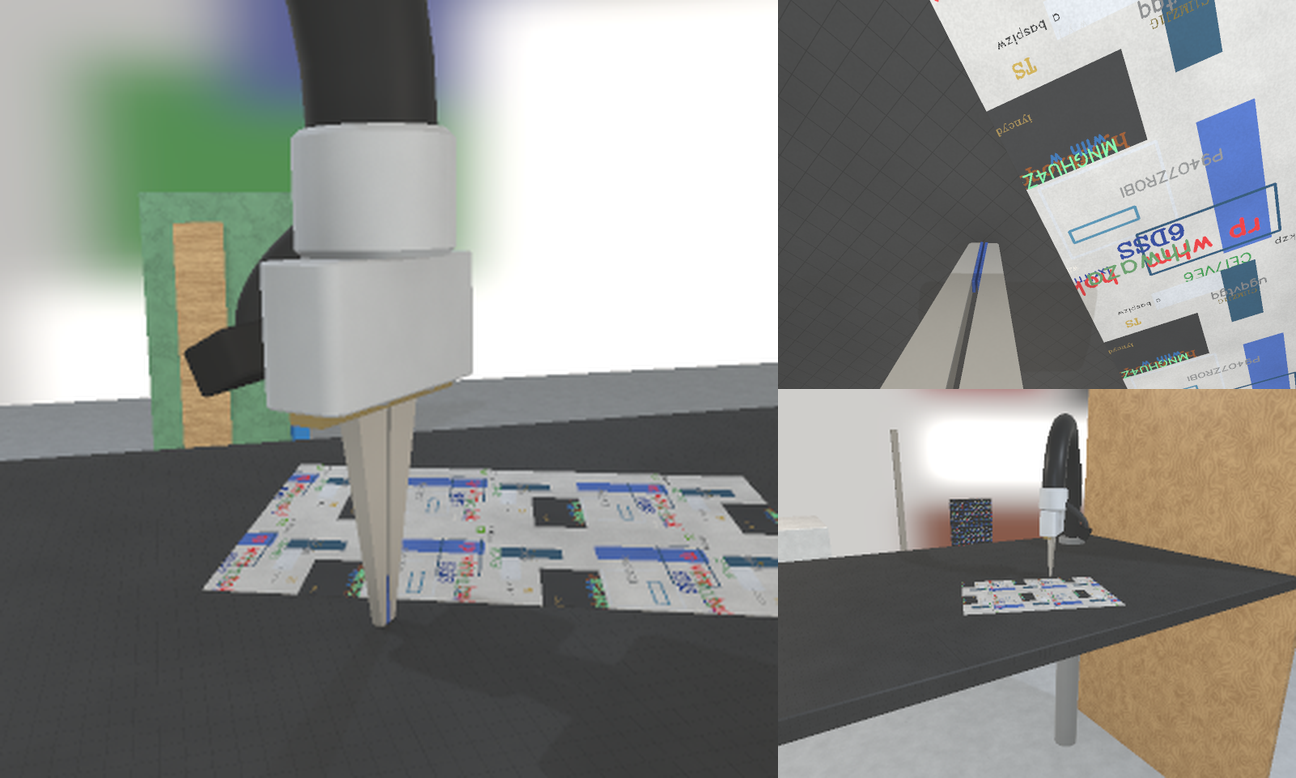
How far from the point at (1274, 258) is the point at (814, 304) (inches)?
approximately 7.2 in

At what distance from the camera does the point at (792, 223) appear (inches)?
approximately 4.3 in

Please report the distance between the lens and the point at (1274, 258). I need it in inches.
approximately 4.9 in

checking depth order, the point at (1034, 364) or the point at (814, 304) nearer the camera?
the point at (814, 304)

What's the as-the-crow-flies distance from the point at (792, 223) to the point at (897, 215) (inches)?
approximately 1.4 in

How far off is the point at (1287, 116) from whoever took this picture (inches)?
approximately 3.9 in

